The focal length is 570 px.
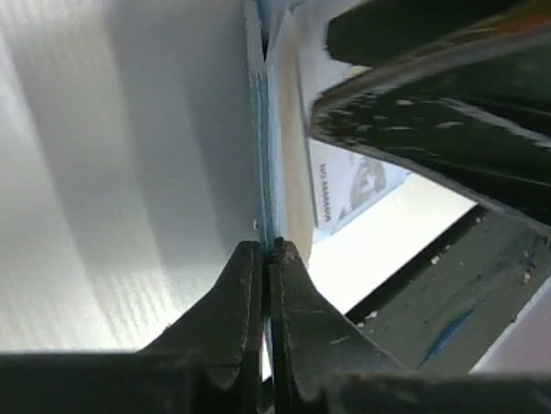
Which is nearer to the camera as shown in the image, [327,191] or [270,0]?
[270,0]

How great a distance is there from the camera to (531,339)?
47.8 cm

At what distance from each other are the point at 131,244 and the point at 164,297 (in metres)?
0.026

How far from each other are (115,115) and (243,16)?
2.05 inches

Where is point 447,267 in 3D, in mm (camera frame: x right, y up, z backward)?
(98, -34, -330)

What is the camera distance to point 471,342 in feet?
1.253

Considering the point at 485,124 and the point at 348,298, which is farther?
the point at 348,298

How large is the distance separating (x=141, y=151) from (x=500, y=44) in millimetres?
99

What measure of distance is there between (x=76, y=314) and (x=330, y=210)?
0.342 feet

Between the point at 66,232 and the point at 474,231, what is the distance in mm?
252

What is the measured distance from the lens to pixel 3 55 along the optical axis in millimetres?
131

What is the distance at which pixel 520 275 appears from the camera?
40.8 centimetres

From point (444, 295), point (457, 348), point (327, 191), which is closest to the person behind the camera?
point (327, 191)

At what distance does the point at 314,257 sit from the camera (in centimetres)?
24.1

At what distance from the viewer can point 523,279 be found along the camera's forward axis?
0.413 meters

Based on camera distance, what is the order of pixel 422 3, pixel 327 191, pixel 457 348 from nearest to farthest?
pixel 422 3, pixel 327 191, pixel 457 348

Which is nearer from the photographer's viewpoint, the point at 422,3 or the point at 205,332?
the point at 205,332

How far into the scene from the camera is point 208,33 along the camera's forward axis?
16.9 centimetres

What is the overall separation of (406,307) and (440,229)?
0.150 ft

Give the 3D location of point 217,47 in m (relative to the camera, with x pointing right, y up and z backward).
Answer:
(-0.018, 0.049, -0.173)

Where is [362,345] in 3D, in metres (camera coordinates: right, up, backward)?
(0.013, -0.020, -0.085)

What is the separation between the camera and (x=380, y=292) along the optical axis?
0.946 feet

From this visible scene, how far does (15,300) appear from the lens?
152mm
